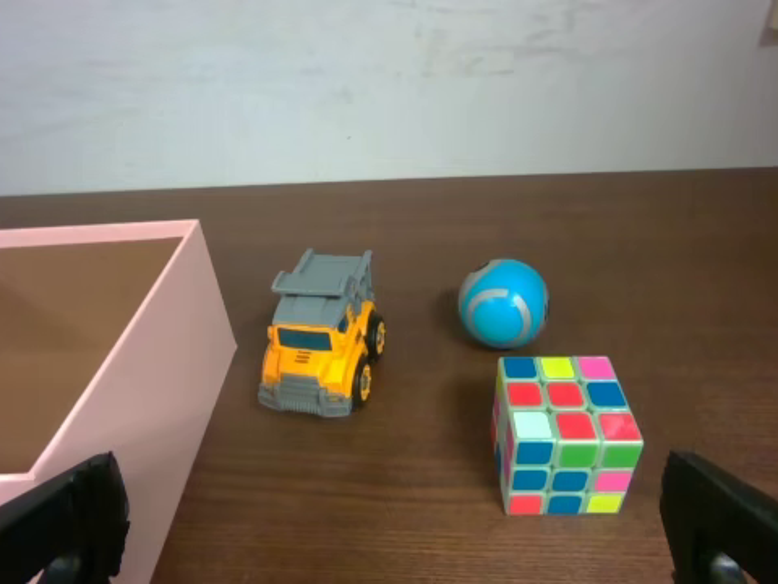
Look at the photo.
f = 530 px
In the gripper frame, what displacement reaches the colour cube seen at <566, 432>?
Right 83 millimetres, then down 84 millimetres, then forward 115 millimetres

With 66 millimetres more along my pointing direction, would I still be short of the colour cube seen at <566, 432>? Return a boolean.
True

